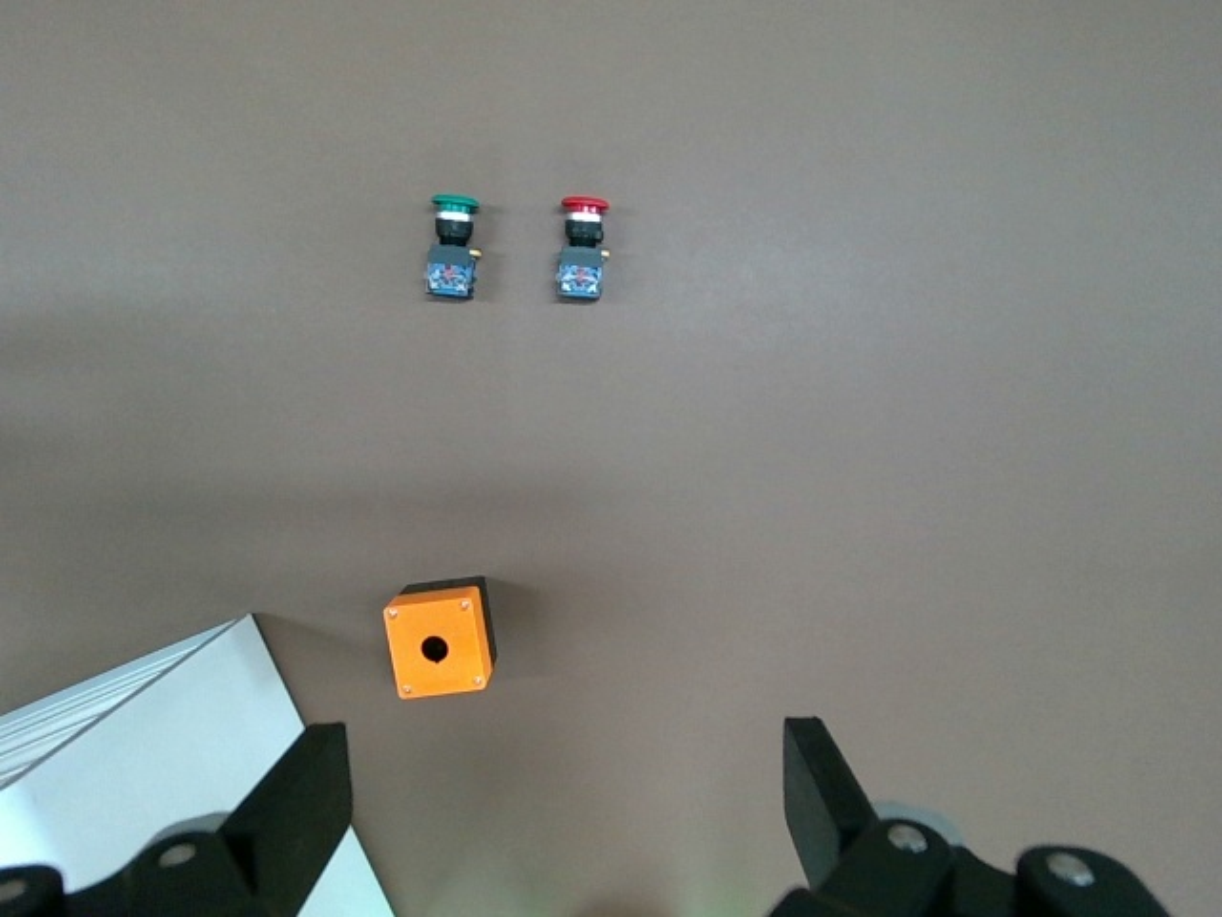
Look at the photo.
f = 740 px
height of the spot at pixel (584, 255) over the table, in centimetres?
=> roughly 2.7 centimeters
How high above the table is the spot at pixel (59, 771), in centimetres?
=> roughly 25.4 centimeters
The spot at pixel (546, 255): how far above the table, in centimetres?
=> roughly 0.0 centimeters
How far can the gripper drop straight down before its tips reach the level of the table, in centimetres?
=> roughly 47.5 centimeters
